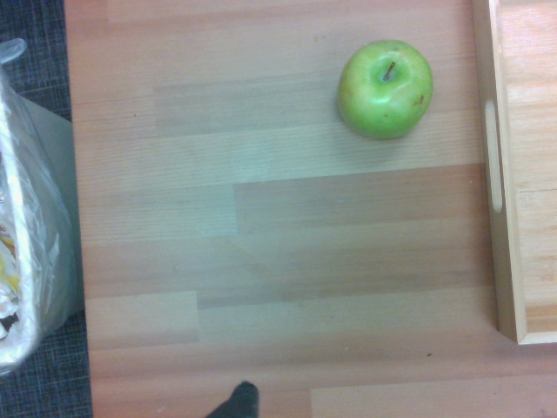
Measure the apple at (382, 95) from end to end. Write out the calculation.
True size ≈ 7.2 cm
Edges: (369, 135), (401, 41)
Apparent size = sqrt((401 - 369)^2 + (135 - 41)^2) = 99 px
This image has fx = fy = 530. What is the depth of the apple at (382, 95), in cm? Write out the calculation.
Distance = focal length * true size / apparent size = 530 * 7.2 / 99 = 38.5 cm
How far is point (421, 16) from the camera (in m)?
0.442
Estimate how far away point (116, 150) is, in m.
0.447
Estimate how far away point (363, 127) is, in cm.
39.9
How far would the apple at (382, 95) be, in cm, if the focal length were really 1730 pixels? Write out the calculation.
Distance = focal length * true size / apparent size = 1730 * 7.2 / 99 = 125.8 cm
